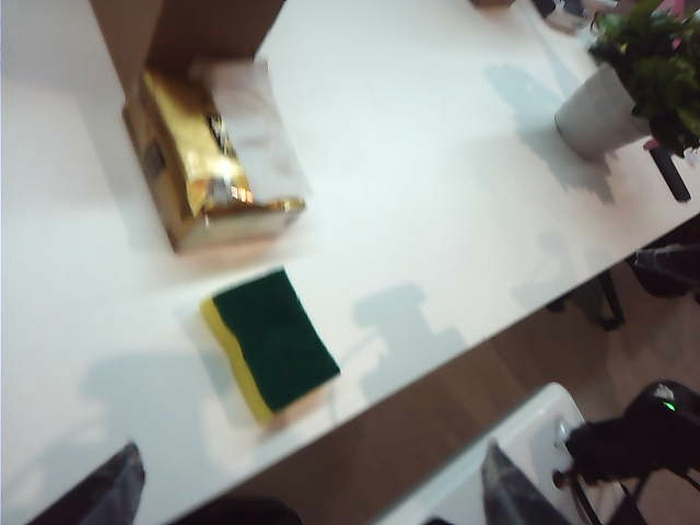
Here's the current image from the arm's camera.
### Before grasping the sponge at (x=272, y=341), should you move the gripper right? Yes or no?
No

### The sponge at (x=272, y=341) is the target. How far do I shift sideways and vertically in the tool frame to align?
Left: 5.9 centimetres; down: 15.6 centimetres

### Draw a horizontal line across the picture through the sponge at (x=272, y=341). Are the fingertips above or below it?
Below

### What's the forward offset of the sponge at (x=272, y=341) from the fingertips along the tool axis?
23.7 centimetres

